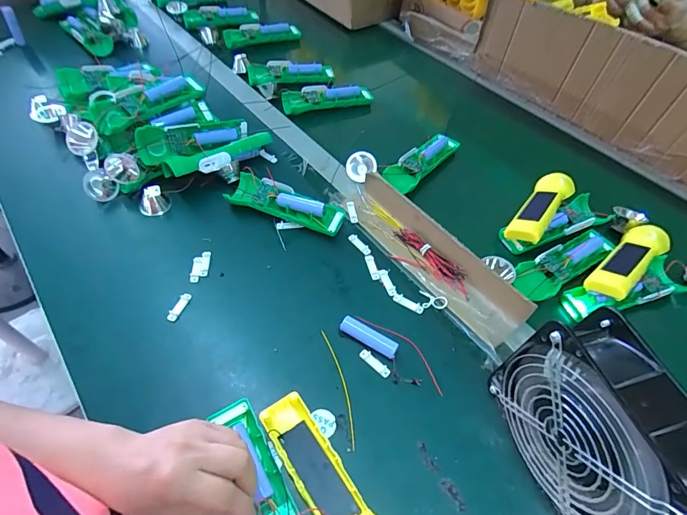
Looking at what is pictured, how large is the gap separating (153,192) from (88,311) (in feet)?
0.588

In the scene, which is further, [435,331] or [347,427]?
[435,331]

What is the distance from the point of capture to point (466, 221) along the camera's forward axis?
977 millimetres

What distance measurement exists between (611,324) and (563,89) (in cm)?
59.5

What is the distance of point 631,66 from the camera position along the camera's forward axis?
0.653 metres

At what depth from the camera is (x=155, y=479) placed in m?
0.250

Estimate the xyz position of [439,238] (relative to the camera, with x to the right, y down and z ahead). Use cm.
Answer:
(12.0, -2.4, 49.7)

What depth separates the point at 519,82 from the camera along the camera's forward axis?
2.633ft

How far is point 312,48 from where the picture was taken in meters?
0.933

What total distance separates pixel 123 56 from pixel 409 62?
0.642m

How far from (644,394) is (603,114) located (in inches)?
24.38

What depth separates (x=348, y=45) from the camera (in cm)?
95.9

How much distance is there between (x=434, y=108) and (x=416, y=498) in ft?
2.862

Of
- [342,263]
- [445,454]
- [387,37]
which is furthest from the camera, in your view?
[387,37]

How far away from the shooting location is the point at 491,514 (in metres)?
0.352

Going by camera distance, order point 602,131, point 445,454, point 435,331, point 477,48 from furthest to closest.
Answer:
point 477,48, point 602,131, point 435,331, point 445,454

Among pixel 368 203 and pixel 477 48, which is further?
pixel 477 48

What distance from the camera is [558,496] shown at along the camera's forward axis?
1.108 feet

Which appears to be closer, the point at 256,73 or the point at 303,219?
the point at 303,219

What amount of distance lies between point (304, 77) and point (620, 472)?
746 mm

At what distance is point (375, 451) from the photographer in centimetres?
37.4

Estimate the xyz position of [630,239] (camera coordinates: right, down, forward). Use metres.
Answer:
(0.389, -0.025, 0.552)

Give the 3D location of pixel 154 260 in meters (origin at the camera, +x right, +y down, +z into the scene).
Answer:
(-0.248, 0.003, 0.498)
